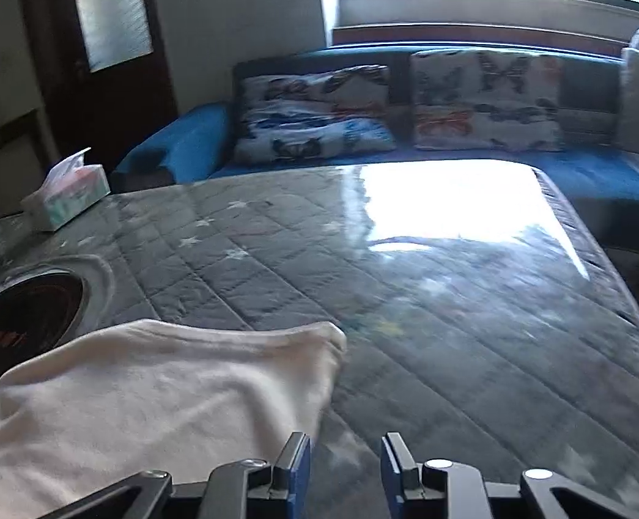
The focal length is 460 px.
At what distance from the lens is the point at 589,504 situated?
6.6 centimetres

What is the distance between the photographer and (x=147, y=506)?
70mm

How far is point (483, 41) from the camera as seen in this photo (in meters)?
1.932

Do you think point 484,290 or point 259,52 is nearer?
point 484,290

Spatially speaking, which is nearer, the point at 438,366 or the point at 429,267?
the point at 438,366

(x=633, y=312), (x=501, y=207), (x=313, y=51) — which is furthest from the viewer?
(x=313, y=51)

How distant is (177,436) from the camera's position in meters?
0.248

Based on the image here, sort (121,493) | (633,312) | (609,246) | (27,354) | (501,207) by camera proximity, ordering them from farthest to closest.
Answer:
(609,246)
(501,207)
(27,354)
(633,312)
(121,493)

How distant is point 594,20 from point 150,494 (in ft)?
9.653

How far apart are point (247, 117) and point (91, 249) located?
1420 millimetres

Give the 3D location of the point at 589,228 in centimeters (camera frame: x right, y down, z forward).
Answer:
(85.5, -12.7, 126.2)

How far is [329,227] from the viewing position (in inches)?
17.95

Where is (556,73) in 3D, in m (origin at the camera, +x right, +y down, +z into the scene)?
(0.958, -0.816, 1.584)

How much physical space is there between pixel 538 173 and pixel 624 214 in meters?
0.971

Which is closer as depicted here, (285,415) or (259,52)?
(285,415)

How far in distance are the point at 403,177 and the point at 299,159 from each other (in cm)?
113.9

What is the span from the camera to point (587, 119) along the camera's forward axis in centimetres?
162.1

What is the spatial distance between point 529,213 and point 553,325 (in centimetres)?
18.0

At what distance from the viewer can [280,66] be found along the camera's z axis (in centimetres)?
185.0

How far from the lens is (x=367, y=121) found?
1734 millimetres

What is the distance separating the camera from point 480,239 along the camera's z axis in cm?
40.0

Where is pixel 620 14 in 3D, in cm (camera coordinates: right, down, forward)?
(172.8, -157.0, 196.2)

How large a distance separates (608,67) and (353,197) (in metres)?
1.763
